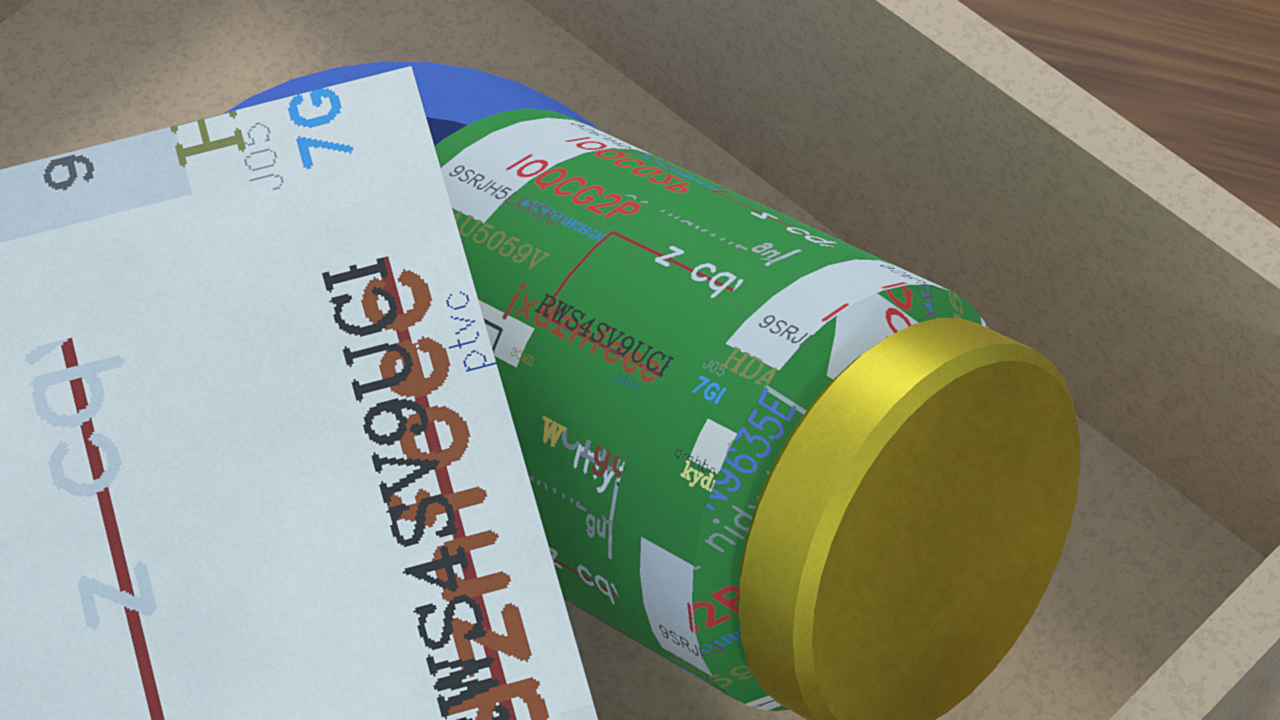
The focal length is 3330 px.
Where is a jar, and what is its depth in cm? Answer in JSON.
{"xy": [759, 429], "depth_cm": 49.3}
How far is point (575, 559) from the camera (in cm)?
51.8
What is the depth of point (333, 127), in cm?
51.8
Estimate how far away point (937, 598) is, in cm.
51.1
